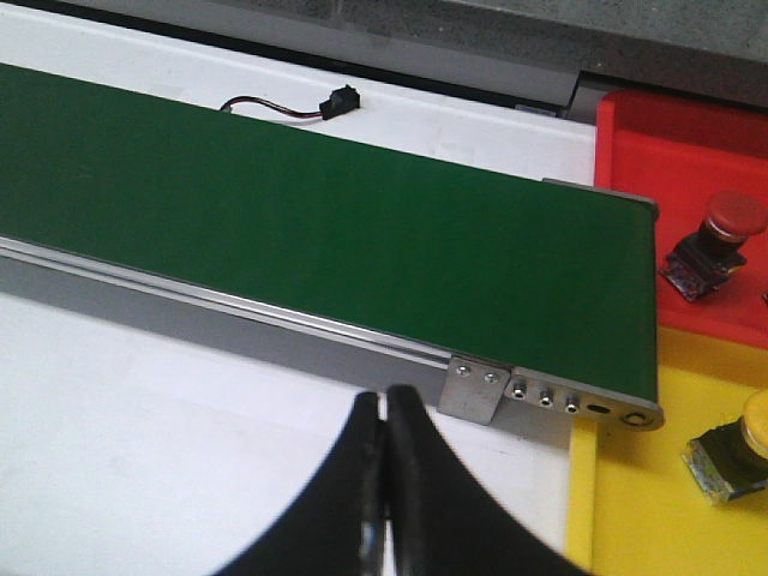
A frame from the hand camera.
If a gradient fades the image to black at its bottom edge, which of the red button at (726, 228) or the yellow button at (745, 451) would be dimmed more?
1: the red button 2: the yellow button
2: the yellow button
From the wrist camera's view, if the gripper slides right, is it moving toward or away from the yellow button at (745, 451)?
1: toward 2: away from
1: toward
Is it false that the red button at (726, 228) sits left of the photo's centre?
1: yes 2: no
1: yes
